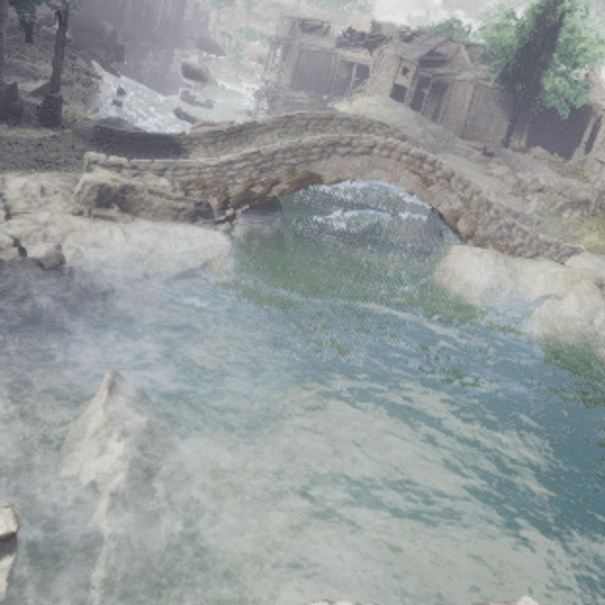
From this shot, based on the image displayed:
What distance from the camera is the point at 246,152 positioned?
68.9 feet

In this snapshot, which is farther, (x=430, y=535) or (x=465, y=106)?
(x=465, y=106)

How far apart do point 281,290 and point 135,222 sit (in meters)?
4.97

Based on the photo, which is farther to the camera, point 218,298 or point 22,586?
point 218,298

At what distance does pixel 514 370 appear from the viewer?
18.8 meters

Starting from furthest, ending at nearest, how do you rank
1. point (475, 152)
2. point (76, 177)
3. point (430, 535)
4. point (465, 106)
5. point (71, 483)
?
point (465, 106), point (475, 152), point (76, 177), point (430, 535), point (71, 483)

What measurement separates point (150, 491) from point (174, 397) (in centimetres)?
346

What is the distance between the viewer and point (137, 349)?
49.8ft

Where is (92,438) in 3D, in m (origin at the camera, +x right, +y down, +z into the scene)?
(-3.38, 2.11, 11.03)

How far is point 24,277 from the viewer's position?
575 inches

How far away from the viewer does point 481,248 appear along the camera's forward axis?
978 inches

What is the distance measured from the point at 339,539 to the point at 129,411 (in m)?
4.35

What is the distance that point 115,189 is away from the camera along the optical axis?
62.0 ft

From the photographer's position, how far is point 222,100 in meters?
55.9

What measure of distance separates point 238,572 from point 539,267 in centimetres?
1744

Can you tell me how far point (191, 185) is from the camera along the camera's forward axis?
2123cm

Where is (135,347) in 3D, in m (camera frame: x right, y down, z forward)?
(-3.83, 0.91, 15.23)

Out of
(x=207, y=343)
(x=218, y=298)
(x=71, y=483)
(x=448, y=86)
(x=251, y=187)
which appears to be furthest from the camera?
(x=448, y=86)

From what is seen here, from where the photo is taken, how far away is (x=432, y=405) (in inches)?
655

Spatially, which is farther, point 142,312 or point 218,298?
point 218,298

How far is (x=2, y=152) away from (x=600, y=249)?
24.1 metres

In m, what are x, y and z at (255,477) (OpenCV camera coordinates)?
(-0.80, 3.11, 12.31)

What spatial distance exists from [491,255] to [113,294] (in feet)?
47.7
